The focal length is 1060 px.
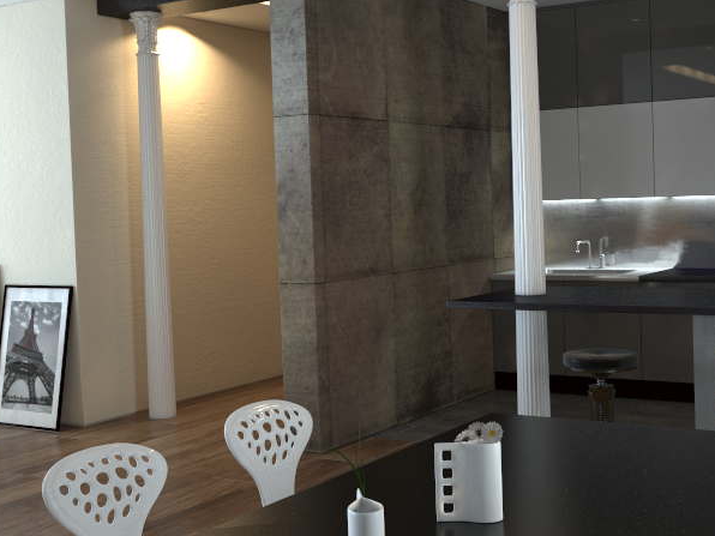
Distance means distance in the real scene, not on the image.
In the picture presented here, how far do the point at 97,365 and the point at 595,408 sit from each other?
12.6 ft

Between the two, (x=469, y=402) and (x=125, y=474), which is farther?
(x=469, y=402)

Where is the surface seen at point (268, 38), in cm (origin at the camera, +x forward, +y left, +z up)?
(922, 77, 198)

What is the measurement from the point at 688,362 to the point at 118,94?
14.8 ft

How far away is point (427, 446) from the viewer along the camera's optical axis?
3.31 m

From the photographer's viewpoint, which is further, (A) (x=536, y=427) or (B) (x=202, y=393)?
(B) (x=202, y=393)

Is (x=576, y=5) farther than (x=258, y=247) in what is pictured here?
No

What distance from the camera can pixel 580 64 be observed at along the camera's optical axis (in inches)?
320

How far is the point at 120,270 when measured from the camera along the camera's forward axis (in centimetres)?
785

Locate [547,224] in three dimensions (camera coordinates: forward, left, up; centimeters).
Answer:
(878, -159, 36)

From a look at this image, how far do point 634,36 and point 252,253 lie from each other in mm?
3587

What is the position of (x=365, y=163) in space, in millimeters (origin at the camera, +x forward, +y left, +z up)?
(6791, -52, 667)

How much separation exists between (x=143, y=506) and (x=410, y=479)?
0.77 m

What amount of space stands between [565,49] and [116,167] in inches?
139

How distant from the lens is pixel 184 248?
27.5ft

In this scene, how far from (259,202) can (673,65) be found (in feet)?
11.8

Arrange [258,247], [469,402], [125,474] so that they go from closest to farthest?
1. [125,474]
2. [469,402]
3. [258,247]

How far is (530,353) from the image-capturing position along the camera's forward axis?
6.05 meters

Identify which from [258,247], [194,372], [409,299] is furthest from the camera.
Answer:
[258,247]

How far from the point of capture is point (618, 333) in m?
7.68

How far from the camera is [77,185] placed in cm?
751

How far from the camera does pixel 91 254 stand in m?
7.63

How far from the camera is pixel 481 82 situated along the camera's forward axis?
26.6 ft
